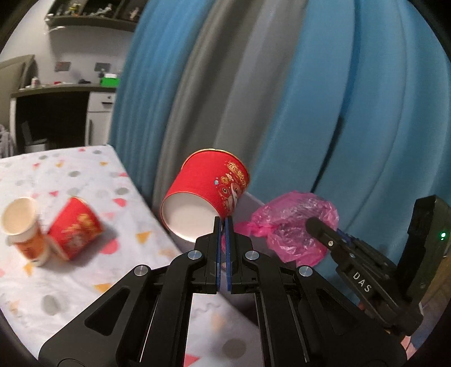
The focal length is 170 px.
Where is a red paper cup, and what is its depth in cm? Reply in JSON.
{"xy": [210, 182], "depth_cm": 13.0}
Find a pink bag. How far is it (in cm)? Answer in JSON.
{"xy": [279, 221], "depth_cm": 17.9}
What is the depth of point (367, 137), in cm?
23.2
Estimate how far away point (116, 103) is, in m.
0.936
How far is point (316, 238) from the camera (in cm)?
14.9
